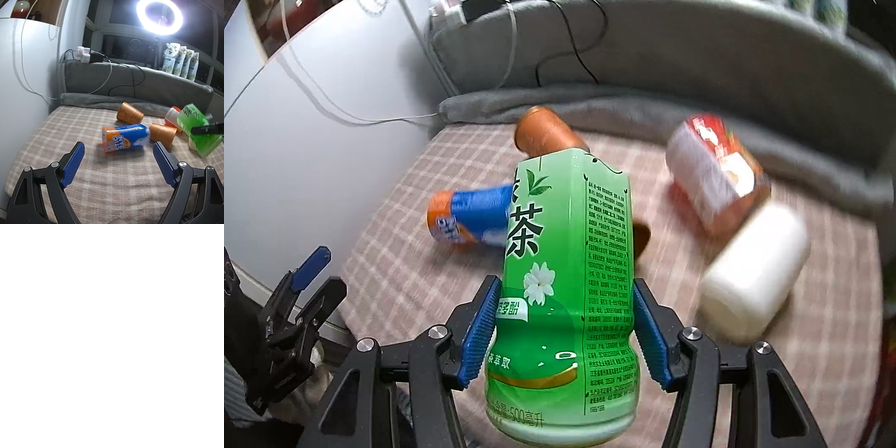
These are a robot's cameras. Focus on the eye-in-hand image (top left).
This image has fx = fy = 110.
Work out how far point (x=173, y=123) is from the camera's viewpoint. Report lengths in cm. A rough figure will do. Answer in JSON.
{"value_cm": 36}

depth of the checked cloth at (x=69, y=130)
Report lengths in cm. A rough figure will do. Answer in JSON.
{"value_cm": 32}

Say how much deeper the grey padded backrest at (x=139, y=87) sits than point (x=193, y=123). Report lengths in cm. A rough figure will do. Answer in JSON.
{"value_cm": 29}

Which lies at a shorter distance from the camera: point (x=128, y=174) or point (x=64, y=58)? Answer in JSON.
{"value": "point (x=128, y=174)"}

